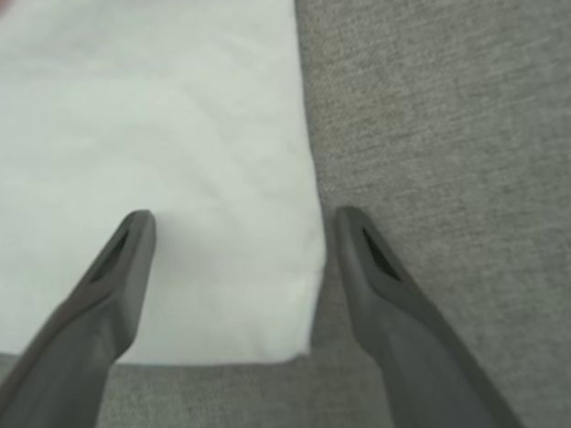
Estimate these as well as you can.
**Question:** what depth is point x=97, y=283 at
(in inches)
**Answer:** 3 inches

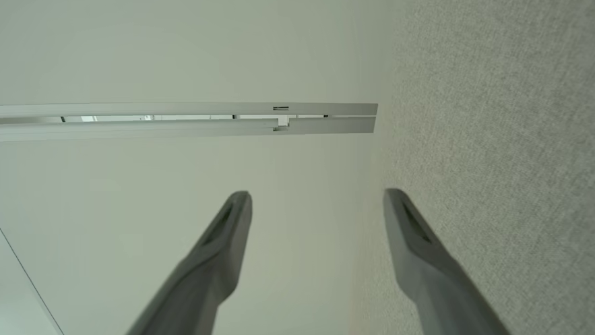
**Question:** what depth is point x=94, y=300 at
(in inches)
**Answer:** 42 inches

